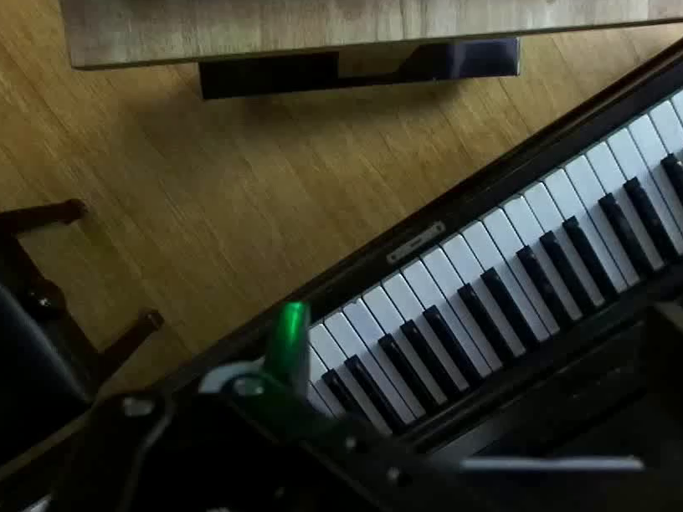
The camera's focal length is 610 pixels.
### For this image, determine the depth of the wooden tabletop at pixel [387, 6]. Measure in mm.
~572 mm

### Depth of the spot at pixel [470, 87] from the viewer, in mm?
~1296 mm

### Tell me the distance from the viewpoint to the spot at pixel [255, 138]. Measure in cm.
~132 cm

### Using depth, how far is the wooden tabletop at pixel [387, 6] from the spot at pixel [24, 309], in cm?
~68 cm

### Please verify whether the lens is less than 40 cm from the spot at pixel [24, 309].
no

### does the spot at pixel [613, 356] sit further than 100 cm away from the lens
no

